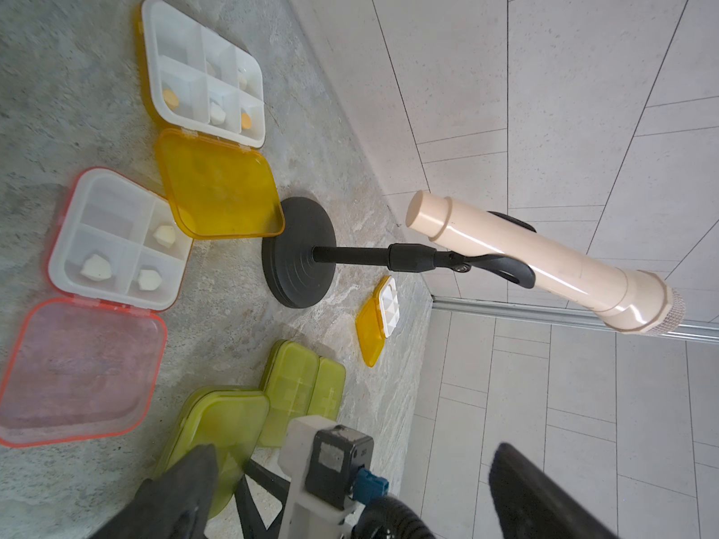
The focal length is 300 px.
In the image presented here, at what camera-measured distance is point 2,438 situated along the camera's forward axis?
13.8 centimetres

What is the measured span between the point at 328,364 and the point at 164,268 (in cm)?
21.5

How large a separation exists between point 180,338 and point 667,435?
2.802 ft

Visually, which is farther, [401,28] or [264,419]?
[401,28]

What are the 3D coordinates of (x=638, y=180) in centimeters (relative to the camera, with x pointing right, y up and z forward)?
(35.0, 10.4, 39.2)

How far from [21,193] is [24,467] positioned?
0.13 m

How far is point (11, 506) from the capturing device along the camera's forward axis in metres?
0.14

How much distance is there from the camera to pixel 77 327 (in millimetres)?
162

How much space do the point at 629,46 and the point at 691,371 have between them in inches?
25.64

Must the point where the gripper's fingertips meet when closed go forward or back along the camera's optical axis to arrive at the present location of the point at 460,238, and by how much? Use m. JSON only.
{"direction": "forward", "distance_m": 0.107}

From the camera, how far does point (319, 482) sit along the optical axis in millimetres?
185

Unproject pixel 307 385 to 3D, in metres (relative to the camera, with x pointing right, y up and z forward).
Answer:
(-0.057, -0.118, 0.319)

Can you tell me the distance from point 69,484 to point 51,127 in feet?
0.59

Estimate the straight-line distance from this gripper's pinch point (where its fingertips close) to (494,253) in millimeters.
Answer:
158

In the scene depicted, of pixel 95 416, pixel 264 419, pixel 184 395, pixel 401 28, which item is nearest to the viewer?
pixel 95 416

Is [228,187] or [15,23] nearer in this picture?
[15,23]

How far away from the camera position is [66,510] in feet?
0.52

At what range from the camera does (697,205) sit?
400 mm

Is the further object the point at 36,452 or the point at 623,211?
the point at 623,211

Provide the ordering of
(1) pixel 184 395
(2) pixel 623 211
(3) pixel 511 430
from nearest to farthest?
(1) pixel 184 395 → (2) pixel 623 211 → (3) pixel 511 430

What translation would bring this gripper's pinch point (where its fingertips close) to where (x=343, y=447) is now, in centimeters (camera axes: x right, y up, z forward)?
(-0.8, -4.9, 9.0)

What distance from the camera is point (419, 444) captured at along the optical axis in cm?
75.4

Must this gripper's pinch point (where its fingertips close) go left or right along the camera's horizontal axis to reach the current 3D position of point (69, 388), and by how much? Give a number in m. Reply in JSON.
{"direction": "left", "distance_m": 0.158}

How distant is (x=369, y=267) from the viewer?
0.48m

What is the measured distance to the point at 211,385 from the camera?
239mm

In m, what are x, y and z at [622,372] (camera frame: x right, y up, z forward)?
(0.562, -0.208, 0.648)

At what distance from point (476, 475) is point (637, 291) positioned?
2.103 ft
